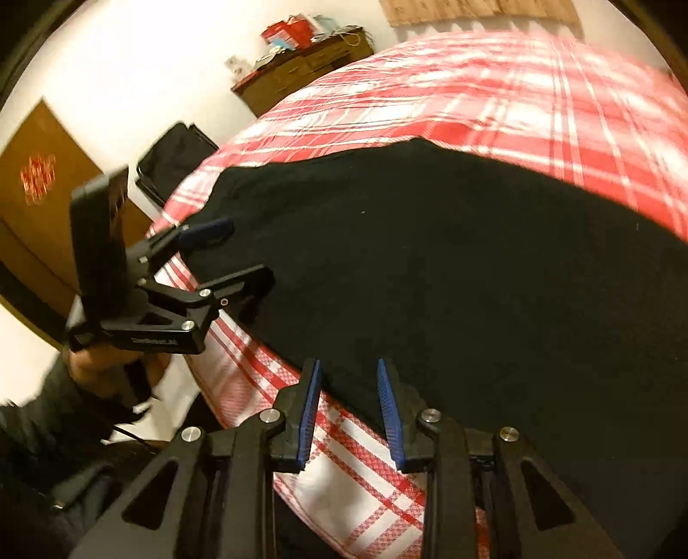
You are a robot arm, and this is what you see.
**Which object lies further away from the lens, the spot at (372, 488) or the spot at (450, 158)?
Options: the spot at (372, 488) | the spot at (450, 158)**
the spot at (450, 158)

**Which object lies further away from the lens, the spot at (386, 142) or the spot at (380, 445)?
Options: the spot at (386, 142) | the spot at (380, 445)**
the spot at (386, 142)

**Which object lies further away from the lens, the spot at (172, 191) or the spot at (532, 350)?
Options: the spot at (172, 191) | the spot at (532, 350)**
the spot at (172, 191)

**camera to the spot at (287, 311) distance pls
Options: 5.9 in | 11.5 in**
5.9 in

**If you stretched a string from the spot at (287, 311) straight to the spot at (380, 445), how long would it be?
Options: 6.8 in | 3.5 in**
3.5 in

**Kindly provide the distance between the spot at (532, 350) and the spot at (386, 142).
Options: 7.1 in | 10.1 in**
7.1 in

